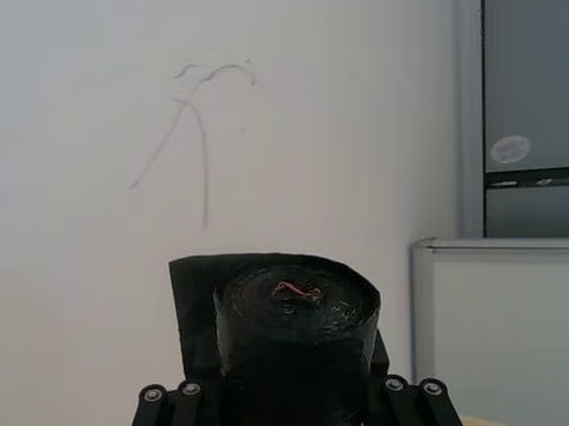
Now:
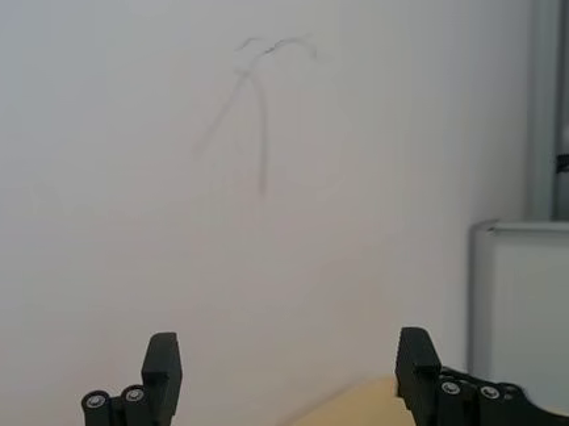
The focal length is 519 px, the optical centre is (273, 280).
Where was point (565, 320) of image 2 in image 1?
[501, 332]
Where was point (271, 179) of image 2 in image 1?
[214, 208]
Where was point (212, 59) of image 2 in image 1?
[150, 88]
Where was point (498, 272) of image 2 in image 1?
[437, 289]
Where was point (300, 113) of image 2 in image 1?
[241, 141]
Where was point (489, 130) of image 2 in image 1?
[422, 151]
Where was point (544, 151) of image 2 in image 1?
[473, 170]
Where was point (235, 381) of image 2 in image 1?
hidden
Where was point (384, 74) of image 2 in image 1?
[322, 99]
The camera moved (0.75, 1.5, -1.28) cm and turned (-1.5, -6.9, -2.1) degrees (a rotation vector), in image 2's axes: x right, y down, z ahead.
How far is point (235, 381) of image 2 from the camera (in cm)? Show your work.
In image 1: hidden, so can't triangulate
Depth by eye ≈ 47.8 cm
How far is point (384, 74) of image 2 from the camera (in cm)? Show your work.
In image 1: (322, 99)
Lens distortion: small
Corrected for the turn = (322, 99) rotated by (1.5, 6.9, 2.1) degrees = (394, 83)
Disparity in x = 394 - 384 = 10 px
Pixels from centre = 394 - 273 = 121 px
Depth = (focal length × move right - pixels from centre × move ahead) / disparity = (519 × 0.75 - 121 × (-1.28)) / 10 = (389.25 - (-154.88)) / 10 = 544.13 / 10 = 54.4 cm
